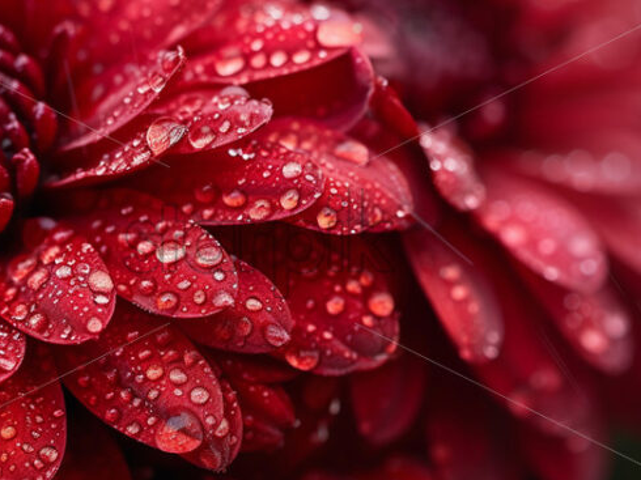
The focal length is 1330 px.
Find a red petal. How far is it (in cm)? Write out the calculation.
Location: (238, 185)
Edge pixels: (138, 186), (322, 181)
Size in pixels = √((322 - 138)² + (186 - 181)²) = 184 px
Real size ≈ 1.4 cm
Distance = focal length · real size / size in pixels = 1330 · 1.4 / 184 = 10.1 cm
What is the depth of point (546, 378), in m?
0.12
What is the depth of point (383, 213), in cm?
10.2
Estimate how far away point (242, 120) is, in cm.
9.9
